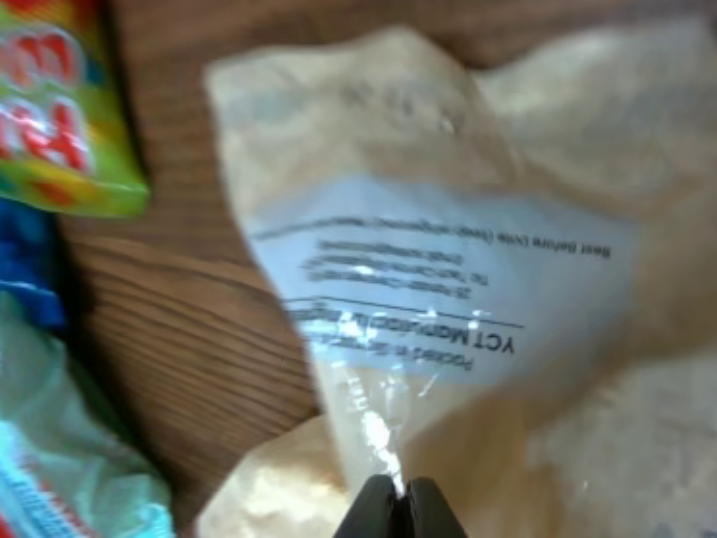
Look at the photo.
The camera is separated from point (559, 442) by 12.4 cm.
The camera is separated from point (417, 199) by 11.3 cm.
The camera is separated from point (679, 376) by 12.2 cm.
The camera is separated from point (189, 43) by 19.2 cm.
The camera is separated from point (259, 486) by 17.2 cm.
